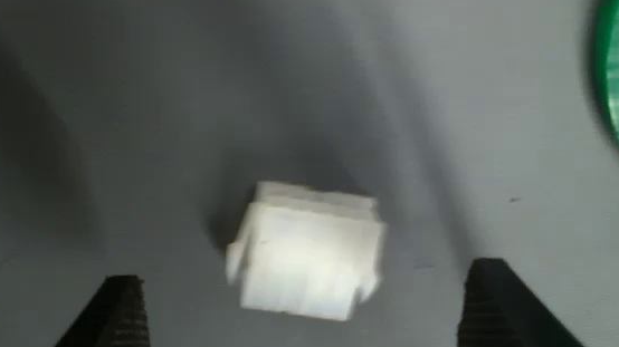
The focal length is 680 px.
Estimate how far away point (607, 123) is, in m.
0.136
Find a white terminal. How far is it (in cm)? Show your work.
Pixel: (304, 257)
Endpoints: (235, 241), (377, 261)
Apparent span = sqrt((377 - 235)**2 + (261 - 241)**2) = 143 px
Physical span ~ 2.9 cm
Distance = focal length * physical span / apparent span = 680 * 2.9 / 143 = 13.8 cm
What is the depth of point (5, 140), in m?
0.130
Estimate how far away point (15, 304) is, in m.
0.145
